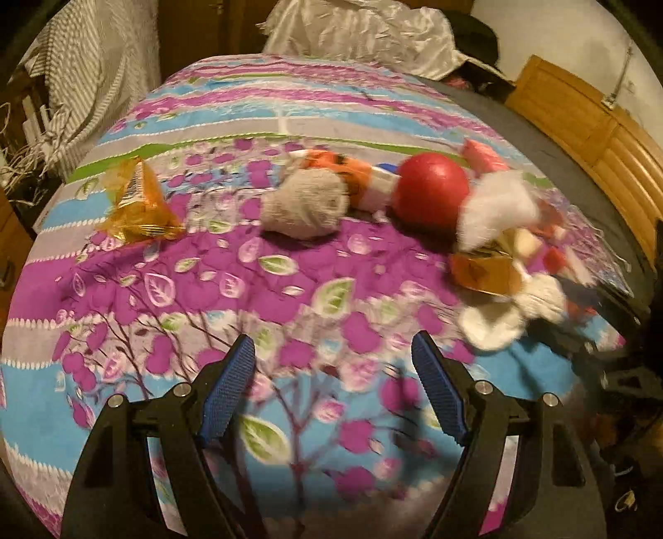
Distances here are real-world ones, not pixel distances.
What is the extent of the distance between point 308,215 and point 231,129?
0.228m

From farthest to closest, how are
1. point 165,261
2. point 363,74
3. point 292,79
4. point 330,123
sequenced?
point 363,74, point 292,79, point 330,123, point 165,261

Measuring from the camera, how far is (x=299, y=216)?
0.158m

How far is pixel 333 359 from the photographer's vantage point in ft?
0.425

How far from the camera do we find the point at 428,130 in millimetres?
399

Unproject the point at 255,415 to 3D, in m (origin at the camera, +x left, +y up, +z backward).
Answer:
(0.038, -0.067, -0.104)

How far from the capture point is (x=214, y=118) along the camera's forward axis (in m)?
0.299

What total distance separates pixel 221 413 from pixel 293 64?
958mm

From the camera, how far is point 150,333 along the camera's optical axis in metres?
0.115

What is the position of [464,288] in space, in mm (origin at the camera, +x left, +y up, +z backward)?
(-97, -10, -172)

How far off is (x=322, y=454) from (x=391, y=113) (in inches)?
20.64

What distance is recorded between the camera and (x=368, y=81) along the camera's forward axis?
0.579 meters

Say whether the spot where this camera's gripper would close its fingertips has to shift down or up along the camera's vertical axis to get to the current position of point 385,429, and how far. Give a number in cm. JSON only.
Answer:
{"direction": "down", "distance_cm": 4.3}

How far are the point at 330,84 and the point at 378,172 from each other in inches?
19.93

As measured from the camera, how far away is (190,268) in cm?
14.7

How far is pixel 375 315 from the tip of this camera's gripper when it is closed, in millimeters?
32

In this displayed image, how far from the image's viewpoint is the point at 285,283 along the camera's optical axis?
0.499 ft

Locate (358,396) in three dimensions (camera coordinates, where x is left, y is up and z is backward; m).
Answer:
(-0.012, -0.062, -0.119)

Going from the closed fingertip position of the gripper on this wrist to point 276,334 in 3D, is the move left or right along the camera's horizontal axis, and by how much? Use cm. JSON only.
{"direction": "left", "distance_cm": 3.1}

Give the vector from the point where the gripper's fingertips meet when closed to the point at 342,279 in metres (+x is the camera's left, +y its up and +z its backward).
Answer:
(-0.005, 0.032, -0.030)

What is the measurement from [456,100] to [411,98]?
0.373 m

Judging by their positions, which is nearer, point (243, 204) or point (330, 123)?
point (243, 204)

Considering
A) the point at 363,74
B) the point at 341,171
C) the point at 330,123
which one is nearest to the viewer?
the point at 341,171

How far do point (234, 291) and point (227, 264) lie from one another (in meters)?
0.022

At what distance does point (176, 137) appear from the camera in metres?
0.254

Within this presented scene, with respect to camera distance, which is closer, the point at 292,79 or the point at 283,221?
the point at 283,221

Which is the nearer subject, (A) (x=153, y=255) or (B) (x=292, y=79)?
(A) (x=153, y=255)
